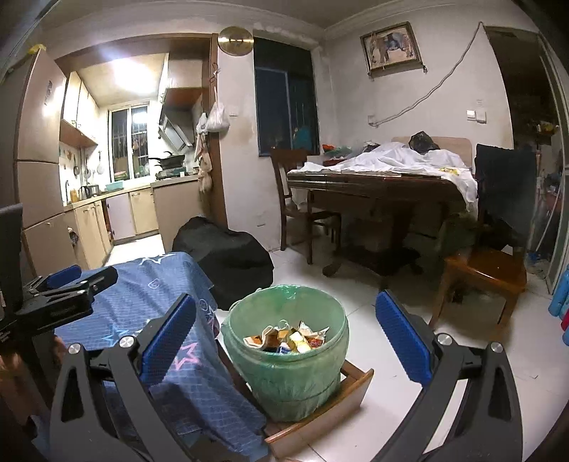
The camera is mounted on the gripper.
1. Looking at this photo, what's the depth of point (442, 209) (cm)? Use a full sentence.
The range from the camera to point (442, 209) is 143.1cm.
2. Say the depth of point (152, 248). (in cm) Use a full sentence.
Point (152, 248) appears at a camera distance of 244.9cm.
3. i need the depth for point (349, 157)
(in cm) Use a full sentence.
Measured from the camera, point (349, 157) is 192.6cm away.
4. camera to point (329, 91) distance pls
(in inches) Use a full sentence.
From the lens, point (329, 91) is about 82.8in away.
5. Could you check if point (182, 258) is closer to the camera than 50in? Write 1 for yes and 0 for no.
1
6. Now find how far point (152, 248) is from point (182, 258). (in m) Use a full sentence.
The 3D distance between point (182, 258) and point (152, 248) comes to 2.271m.
